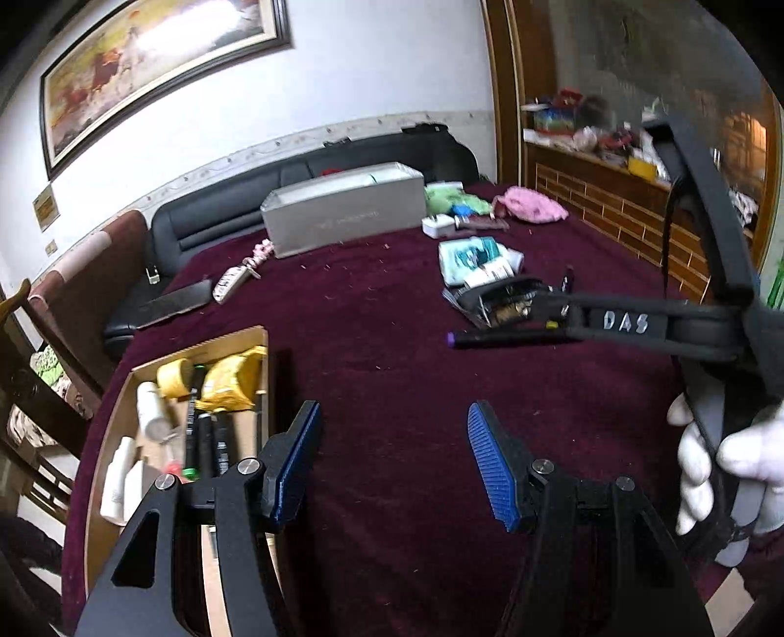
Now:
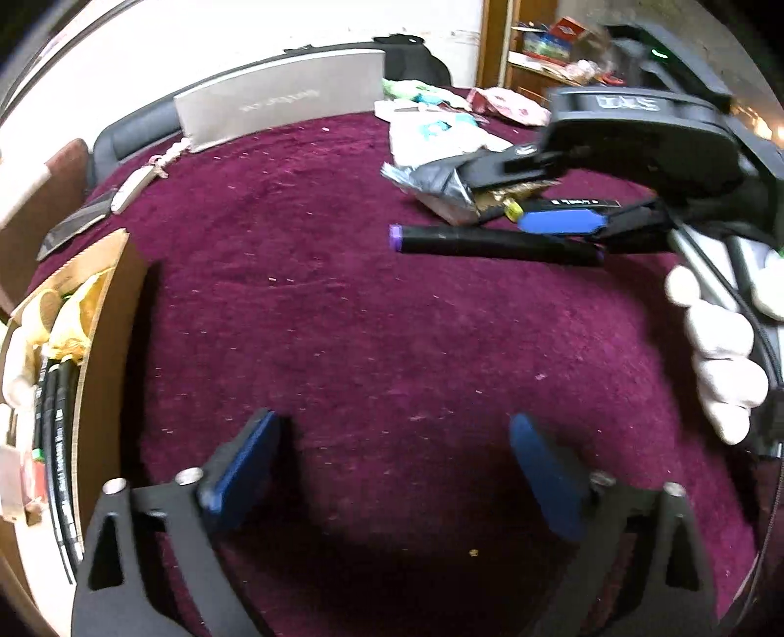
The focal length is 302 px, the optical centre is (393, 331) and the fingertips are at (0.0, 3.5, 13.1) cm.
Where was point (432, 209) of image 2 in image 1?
[472, 319]
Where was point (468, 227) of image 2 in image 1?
[493, 330]
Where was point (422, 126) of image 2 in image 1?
[460, 252]
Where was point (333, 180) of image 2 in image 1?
[404, 295]
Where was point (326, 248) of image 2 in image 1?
[408, 347]
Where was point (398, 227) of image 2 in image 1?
[451, 334]
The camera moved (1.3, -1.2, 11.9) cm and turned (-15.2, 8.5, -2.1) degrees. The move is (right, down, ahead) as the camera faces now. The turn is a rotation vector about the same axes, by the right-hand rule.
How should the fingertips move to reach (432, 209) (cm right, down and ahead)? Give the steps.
Match in image 1: (472, 319)
Lens distortion: too large to triangulate
Estimated depth ~ 18.3 cm
Right of the camera ~ 2.5 cm
Down from the camera ~ -7.9 cm
From the fingertips = (right, down, depth) - fingertips = (2.5, -7.9, 18.3) - (0.0, 3.5, 13.1) = (2.5, -11.4, 5.2) cm
Between the fingers? no
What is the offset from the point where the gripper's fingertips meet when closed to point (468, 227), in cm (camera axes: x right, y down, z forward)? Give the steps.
Match in image 1: (493, 330)
Lens distortion: too large to triangulate
Estimated depth ~ 17.0 cm
Right of the camera ~ 4.5 cm
Down from the camera ~ -6.3 cm
From the fingertips = (right, down, depth) - fingertips = (4.5, -6.3, 17.0) - (0.0, 3.5, 13.1) = (4.5, -9.8, 3.9) cm
Between the fingers? no
